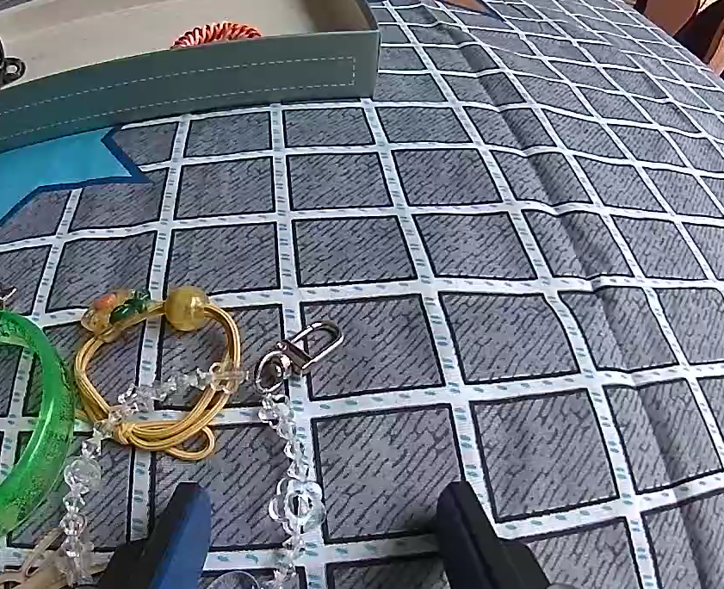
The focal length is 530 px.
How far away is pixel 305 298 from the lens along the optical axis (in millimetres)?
162

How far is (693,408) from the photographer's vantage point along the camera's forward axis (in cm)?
14.4

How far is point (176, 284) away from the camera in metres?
0.163

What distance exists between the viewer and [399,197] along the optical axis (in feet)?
0.656

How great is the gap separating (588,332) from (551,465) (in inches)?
1.95

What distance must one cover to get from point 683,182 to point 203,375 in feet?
0.790

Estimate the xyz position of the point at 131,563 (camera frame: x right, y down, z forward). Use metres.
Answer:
(-0.040, 0.046, 0.076)

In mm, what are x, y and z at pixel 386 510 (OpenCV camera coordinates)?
(7, 52, 121)

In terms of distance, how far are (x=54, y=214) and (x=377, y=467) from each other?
0.523ft

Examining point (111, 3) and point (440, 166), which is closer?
point (440, 166)

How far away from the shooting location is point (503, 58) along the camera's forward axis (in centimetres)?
28.9

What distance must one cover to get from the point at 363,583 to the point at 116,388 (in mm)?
86

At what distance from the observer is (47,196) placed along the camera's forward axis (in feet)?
0.637

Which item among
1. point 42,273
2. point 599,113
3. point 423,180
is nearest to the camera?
point 42,273

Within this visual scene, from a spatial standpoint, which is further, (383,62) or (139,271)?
(383,62)

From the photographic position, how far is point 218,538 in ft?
0.370

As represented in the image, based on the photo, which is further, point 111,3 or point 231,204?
point 111,3

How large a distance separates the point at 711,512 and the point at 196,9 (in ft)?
1.347

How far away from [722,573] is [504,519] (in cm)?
7.2

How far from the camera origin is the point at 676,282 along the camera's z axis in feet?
0.597

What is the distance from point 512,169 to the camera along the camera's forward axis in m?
0.215

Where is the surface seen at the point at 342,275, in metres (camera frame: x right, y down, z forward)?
(-0.006, -0.006, 0.168)

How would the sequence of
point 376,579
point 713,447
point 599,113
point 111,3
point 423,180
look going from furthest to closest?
point 111,3, point 599,113, point 423,180, point 713,447, point 376,579
